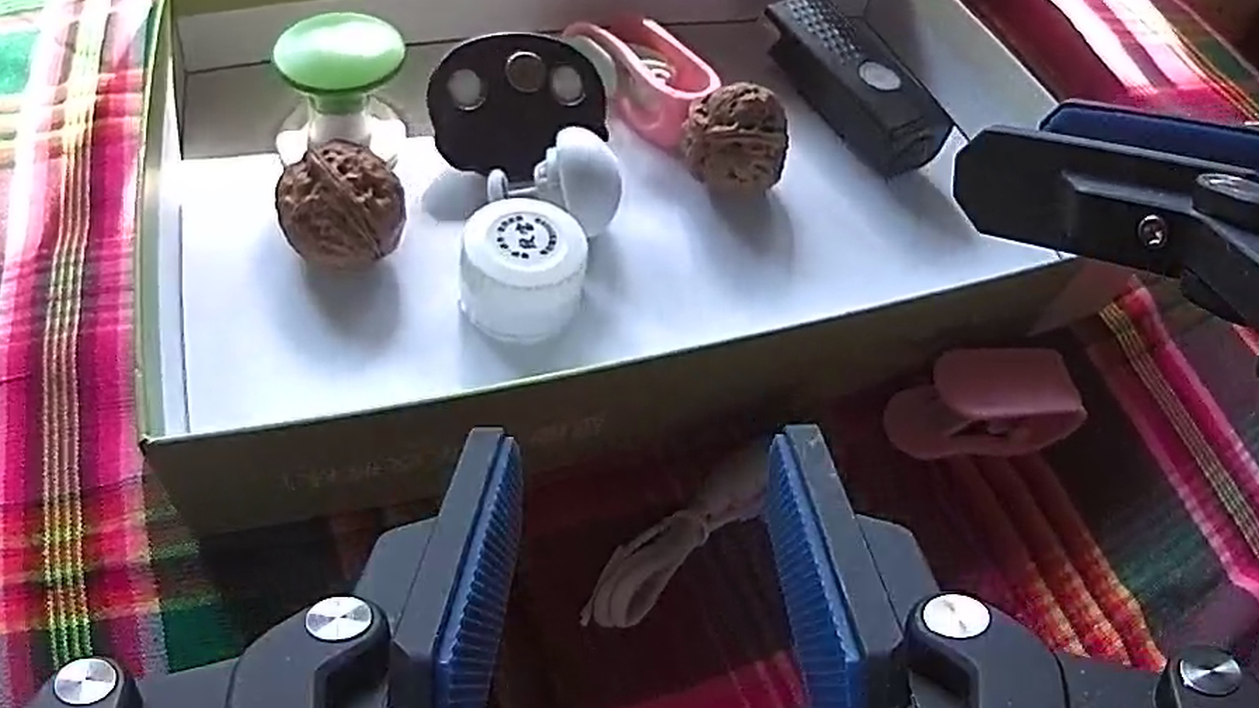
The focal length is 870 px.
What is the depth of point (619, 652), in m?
0.144
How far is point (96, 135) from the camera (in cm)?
20.3
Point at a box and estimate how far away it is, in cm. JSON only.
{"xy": [295, 389], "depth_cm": 16.6}
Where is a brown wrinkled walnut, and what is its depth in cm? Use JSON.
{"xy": [343, 211], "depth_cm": 17.6}
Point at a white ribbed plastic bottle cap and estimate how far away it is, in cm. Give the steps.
Pixel: (521, 249)
Edges: (519, 343), (526, 199)
Apparent span = sqrt((526 - 519)^2 + (343 - 199)^2) = 144 px
True span: about 3.1 cm
Depth = focal length * true span / apparent span = 870 * 3.1 / 144 = 18.7 cm
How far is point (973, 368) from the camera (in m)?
0.175
